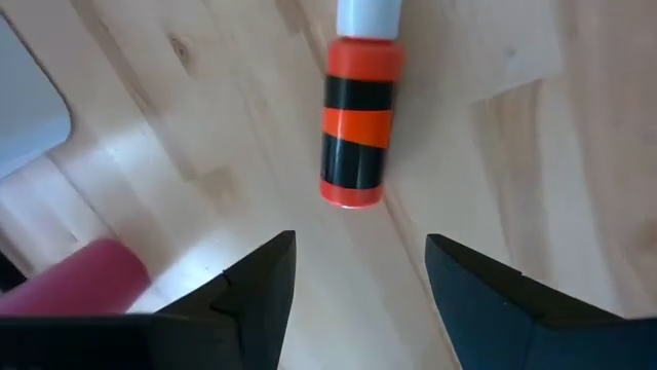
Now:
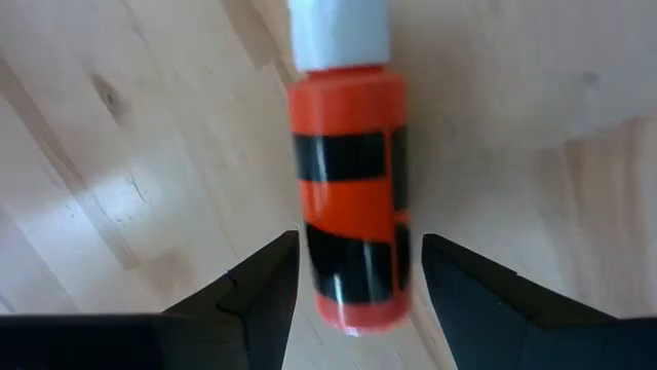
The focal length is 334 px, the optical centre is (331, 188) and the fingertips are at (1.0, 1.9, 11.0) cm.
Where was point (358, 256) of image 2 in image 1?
[355, 159]
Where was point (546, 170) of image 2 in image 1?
[480, 114]
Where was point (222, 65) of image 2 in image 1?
[266, 31]
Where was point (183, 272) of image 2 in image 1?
[230, 185]
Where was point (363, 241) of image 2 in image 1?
[359, 150]
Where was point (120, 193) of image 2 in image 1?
[185, 122]
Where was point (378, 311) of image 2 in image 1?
[360, 196]
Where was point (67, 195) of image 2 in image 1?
[143, 122]
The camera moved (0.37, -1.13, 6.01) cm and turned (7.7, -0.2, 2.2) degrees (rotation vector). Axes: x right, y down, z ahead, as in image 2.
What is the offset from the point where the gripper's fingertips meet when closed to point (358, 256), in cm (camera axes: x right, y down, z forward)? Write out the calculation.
Match in image 1: (355, 159)
Lens distortion: small
With the camera's turn undone = (355, 159) rotated by (-7.7, 0.2, -2.2) degrees = (356, 203)
Parallax in y = 203 - 256 = -53 px
Pixels from centre = 203 - 188 = 15 px
Depth = (focal length * move down - pixels from centre * move ahead) / parallax = (334 * (-1.13) - 15 * 6.01) / (-53) = (-377.42 - 90.15) / (-53) = -467.57 / (-53) = 8.8 cm
Right of the camera = (x - centre x) * depth / focal length = (358 - 331) * 8.8 / 334 = 0.7 cm
Down from the camera = (y - centre y) * depth / focal length = (256 - 188) * 8.8 / 334 = 1.8 cm
Offset = (right, down, depth) - fingertips = (0.7, 1.8, 8.8) - (1.0, 1.9, 11.0) = (-0.3, -0.1, -2.2) cm
Would closing now pinch that exact spot? yes
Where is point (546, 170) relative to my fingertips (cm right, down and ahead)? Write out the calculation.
Match in image 1: (480, 114)
Lens distortion: small
With the camera's turn undone = (480, 114) rotated by (-7.7, 0.2, -2.2) degrees = (476, 154)
Parallax in x = 476 - 546 = -70 px
Pixels from centre = 476 - 331 = 145 px
Depth = (focal length * move right - pixels from centre * move ahead) / parallax = (334 * 0.37 - 145 * 6.01) / (-70) = (123.58 - 871.45) / (-70) = -747.87 / (-70) = 10.7 cm
Right of the camera = (x - centre x) * depth / focal length = (546 - 331) * 10.7 / 334 = 6.9 cm
Down from the camera = (y - centre y) * depth / focal length = (170 - 188) * 10.7 / 334 = -0.6 cm
Offset = (right, down, depth) - fingertips = (6.9, -0.6, 10.7) - (1.0, 1.9, 11.0) = (5.9, -2.5, -0.3) cm
Would closing now pinch that exact spot? no
